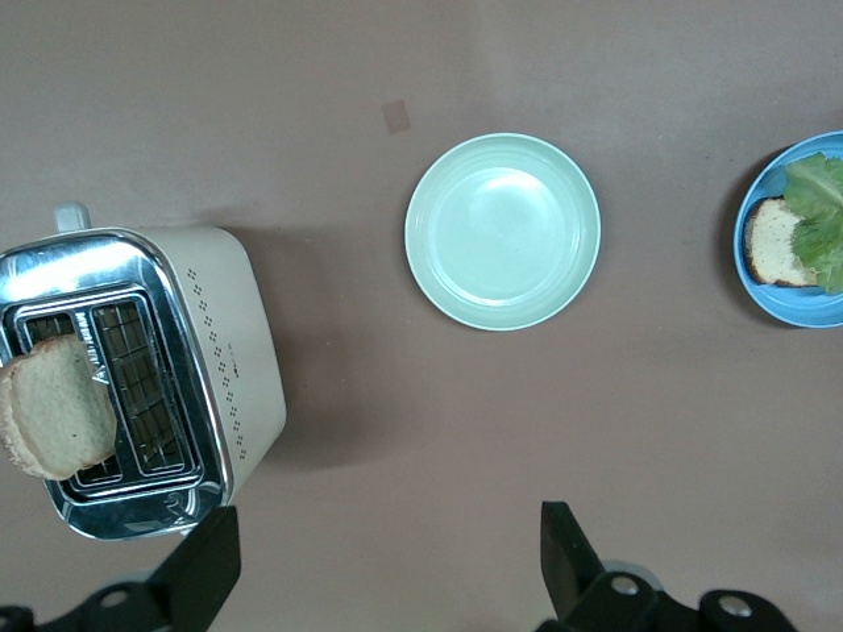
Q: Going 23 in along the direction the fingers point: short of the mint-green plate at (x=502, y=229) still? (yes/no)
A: no
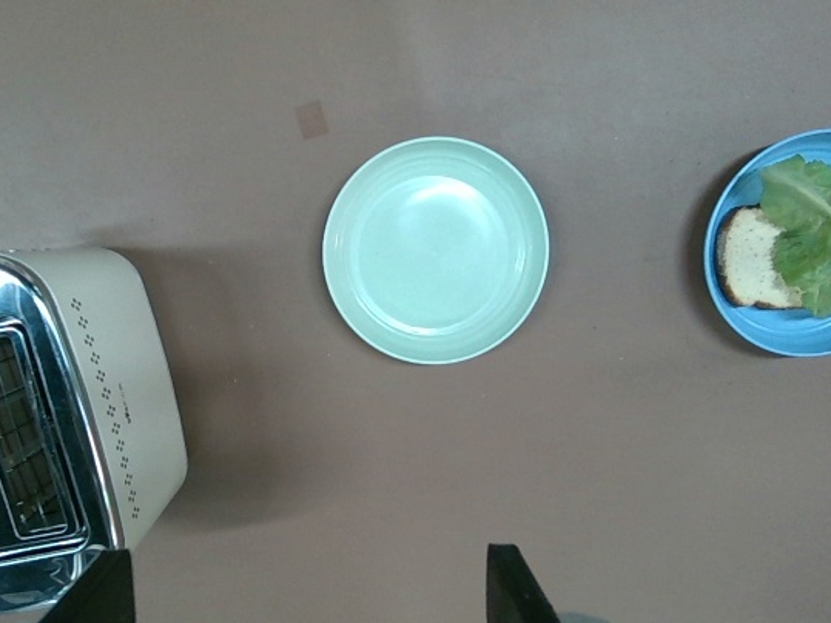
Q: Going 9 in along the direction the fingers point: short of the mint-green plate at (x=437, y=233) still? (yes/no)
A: yes
